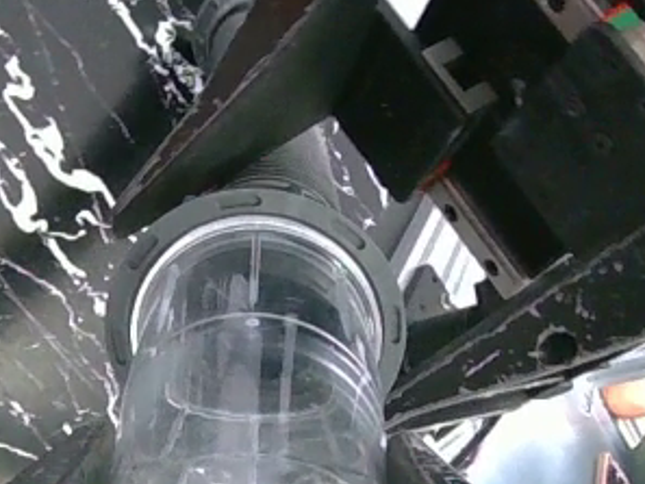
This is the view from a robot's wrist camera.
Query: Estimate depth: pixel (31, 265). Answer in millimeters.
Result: 401 millimeters
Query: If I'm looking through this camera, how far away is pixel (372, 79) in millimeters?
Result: 241 millimeters
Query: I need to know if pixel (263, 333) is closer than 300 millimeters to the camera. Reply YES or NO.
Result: YES
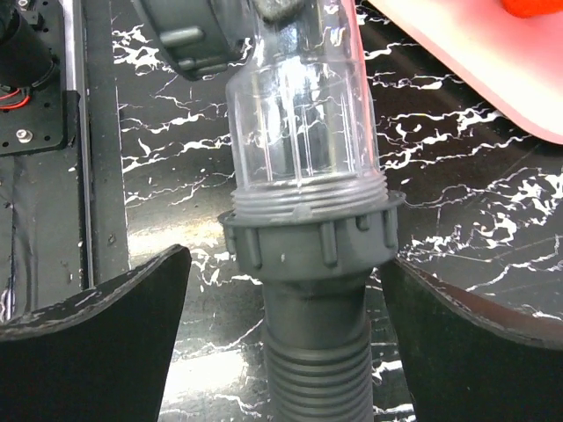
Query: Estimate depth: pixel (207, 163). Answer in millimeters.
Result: 362 millimeters
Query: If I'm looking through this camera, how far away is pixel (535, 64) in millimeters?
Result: 391 millimeters
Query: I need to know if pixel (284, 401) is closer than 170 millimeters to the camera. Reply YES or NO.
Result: YES
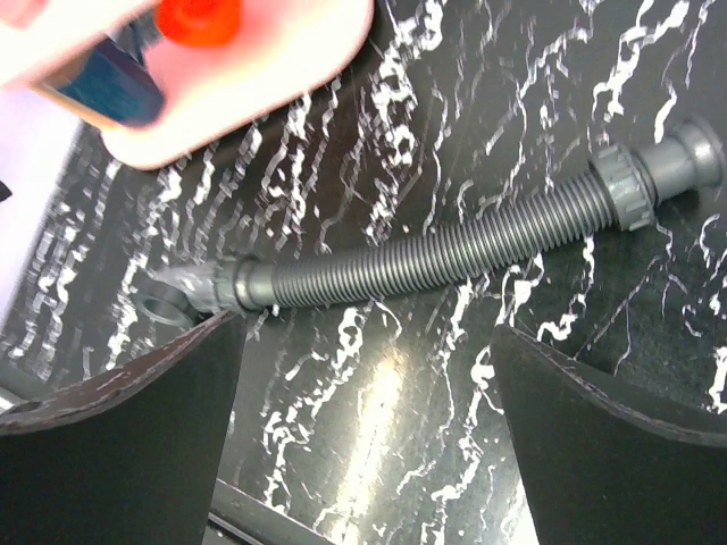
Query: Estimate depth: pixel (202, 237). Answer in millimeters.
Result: 524 millimeters
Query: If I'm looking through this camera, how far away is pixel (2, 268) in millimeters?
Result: 647 millimeters
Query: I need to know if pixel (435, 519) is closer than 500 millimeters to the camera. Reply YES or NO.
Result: YES
